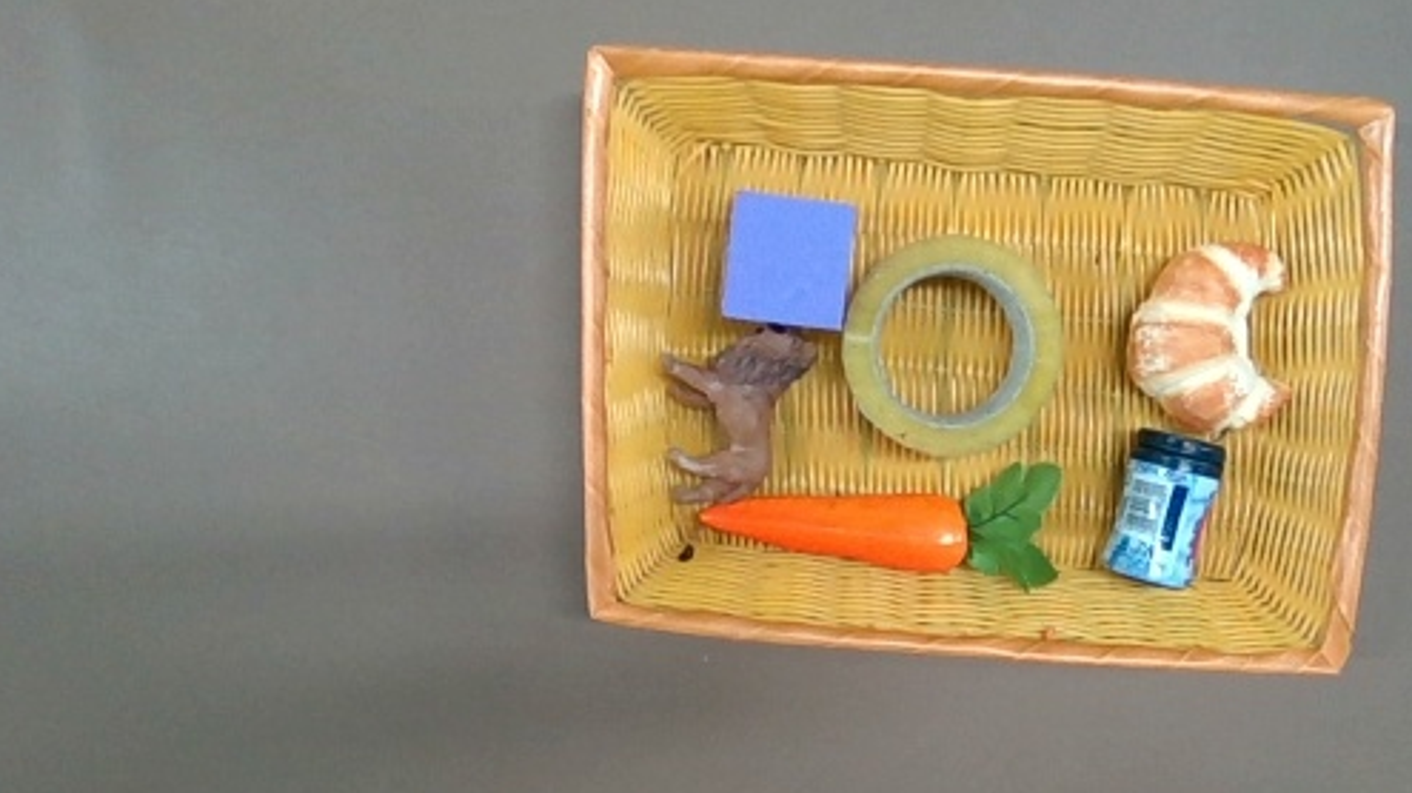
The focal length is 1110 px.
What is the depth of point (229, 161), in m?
0.595
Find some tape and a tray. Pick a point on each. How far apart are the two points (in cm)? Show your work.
Tape: pixel (1002, 272), depth ≈ 55.3 cm
Tray: pixel (1099, 178), depth ≈ 58.8 cm
Offset in the image plane ≈ 8.1 cm
Depth offset = 58.8 - 55.3 = 3.5 cm
Total distance = sqrt(offset in the image plane^2 + depth offset^2) = sqrt(8.1^2 + 3.5^2) = 8.8 cm
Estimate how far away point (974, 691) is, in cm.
63.1
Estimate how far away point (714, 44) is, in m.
0.589
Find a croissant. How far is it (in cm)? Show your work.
Position in the image: (1188, 335)
Edge pixels: (1201, 247), (1210, 435)
Apparent span = sqrt((1210 - 1201)^2 + (435 - 247)^2) = 188 px
Actual span ≈ 9.7 cm
Depth = focal length * actual span / apparent span = 1110 * 9.7 / 188 = 57.3 cm
